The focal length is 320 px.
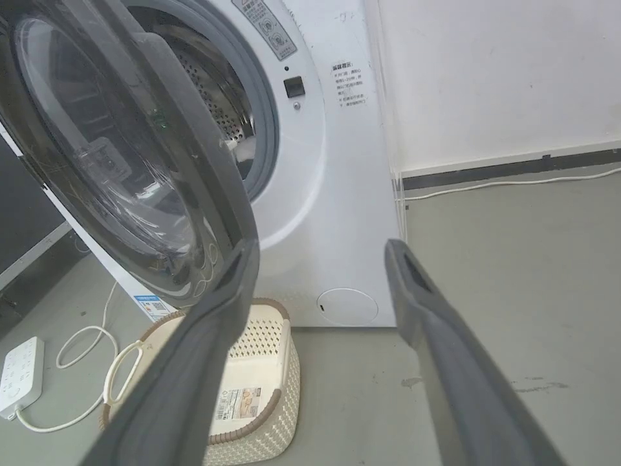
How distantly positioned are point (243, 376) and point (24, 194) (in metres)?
1.032

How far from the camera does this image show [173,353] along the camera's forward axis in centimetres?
6.9

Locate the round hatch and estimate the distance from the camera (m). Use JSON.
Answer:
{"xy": [347, 307], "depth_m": 0.591}

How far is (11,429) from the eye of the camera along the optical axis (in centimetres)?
69.4

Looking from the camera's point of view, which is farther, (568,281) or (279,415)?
(568,281)

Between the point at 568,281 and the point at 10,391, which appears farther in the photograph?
the point at 10,391

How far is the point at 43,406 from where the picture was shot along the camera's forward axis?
0.724 m

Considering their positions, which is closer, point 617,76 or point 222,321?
point 222,321

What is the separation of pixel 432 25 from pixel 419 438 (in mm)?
852

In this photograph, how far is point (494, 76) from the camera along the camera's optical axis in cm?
76.9

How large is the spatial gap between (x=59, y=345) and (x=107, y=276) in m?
0.293

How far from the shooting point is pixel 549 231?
28.20 inches

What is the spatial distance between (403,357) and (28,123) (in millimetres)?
716

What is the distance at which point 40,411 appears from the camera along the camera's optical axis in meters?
0.715

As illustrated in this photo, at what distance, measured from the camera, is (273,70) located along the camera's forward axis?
376 mm

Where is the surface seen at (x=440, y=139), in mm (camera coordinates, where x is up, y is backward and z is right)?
(265, -891, 366)

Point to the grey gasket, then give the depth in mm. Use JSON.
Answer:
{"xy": [272, 130], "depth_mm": 423}

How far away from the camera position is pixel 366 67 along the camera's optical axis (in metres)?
0.336

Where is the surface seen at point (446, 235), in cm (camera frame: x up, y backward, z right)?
(-0.7, -80.7, 34.6)

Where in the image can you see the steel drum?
(205, 83)
